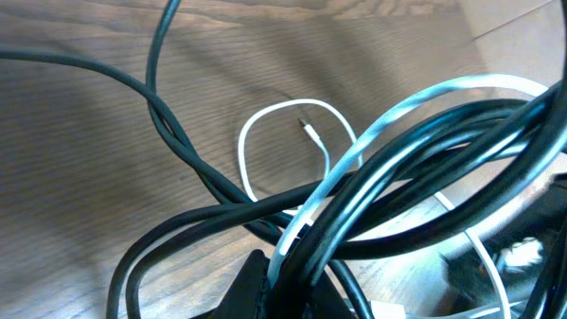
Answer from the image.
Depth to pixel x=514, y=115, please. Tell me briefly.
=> Roughly 7.2 cm.
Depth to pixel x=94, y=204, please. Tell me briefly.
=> Roughly 18.1 cm.
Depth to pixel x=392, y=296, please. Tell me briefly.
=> Roughly 32.5 cm.
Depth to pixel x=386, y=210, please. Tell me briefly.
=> Roughly 7.9 cm.
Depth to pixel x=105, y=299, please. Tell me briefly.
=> Roughly 17.4 cm.
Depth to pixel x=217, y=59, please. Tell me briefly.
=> Roughly 25.8 cm.
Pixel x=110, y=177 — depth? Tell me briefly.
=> It's 19.0 cm away.
